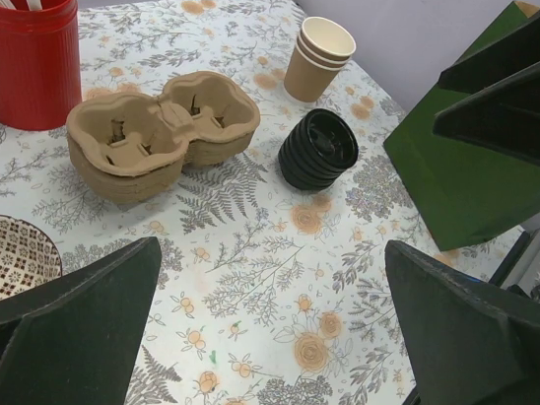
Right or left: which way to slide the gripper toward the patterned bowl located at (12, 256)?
Left.

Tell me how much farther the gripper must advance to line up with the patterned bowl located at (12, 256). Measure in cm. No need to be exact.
~10 centimetres.

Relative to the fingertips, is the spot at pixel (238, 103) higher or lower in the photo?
Higher.

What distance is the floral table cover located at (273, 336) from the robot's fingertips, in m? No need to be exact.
~0.29 metres.

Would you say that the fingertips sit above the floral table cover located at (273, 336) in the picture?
Yes.

